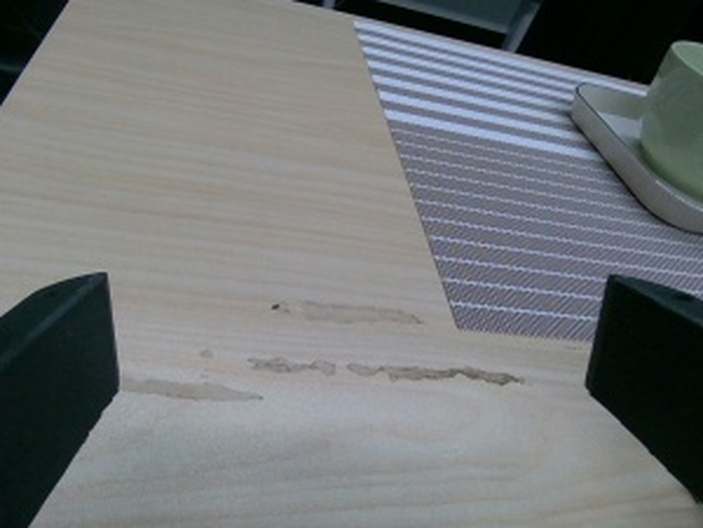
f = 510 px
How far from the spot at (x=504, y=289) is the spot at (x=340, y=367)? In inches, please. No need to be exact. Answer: 4
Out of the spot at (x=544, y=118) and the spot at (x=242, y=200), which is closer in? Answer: spot at (x=242, y=200)
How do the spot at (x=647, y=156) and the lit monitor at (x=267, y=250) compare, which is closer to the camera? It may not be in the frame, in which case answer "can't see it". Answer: can't see it
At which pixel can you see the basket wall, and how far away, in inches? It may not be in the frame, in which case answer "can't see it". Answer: can't see it
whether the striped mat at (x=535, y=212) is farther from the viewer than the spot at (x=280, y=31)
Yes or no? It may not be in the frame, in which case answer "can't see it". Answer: no
